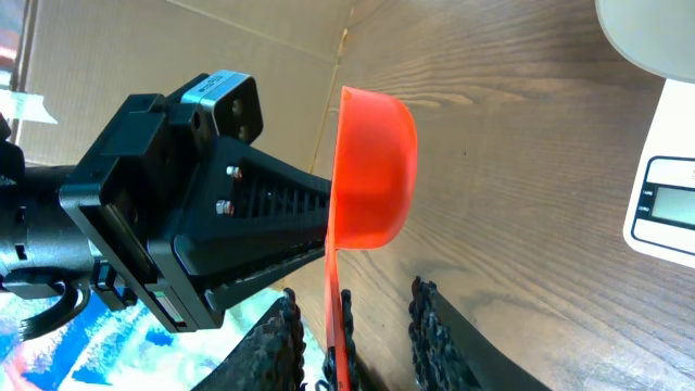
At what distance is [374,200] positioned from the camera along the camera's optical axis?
115 millimetres

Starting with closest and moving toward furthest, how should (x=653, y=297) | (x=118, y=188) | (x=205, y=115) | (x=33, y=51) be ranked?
1. (x=118, y=188)
2. (x=205, y=115)
3. (x=653, y=297)
4. (x=33, y=51)

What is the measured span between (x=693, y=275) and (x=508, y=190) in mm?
150

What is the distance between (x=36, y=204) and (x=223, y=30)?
2.447 ft

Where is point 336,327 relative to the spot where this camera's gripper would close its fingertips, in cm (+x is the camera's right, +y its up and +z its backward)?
(-0.2, -0.3, -0.5)

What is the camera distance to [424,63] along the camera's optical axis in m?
0.523

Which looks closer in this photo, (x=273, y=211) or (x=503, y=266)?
(x=273, y=211)

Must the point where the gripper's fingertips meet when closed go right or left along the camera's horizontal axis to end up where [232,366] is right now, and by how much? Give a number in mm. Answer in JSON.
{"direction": "left", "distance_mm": 21}

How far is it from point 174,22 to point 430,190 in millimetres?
651

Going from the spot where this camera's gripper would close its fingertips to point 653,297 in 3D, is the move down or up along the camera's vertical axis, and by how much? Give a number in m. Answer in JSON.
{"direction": "down", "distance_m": 0.032}

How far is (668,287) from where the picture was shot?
0.220 meters

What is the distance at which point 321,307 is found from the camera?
67.6 centimetres

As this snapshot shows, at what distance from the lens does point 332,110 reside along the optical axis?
838 millimetres

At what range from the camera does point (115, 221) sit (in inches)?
4.62

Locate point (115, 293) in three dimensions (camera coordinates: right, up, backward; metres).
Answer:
(-0.091, -0.040, -0.139)

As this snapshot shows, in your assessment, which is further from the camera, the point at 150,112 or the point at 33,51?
the point at 33,51

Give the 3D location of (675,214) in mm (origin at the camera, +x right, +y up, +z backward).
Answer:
(200, -13, -210)

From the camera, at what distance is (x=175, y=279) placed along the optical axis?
13.6 cm

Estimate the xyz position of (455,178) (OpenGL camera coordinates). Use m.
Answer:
(0.131, 0.018, -0.413)

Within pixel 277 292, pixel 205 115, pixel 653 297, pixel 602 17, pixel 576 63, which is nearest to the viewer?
pixel 205 115

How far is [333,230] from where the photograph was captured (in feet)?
0.370

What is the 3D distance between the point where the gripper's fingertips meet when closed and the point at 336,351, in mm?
9

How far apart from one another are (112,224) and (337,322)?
0.082 meters

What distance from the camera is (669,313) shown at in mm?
217

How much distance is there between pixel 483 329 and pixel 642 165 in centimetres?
19.5

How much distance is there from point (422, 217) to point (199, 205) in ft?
1.171

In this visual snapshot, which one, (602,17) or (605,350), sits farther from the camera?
(605,350)
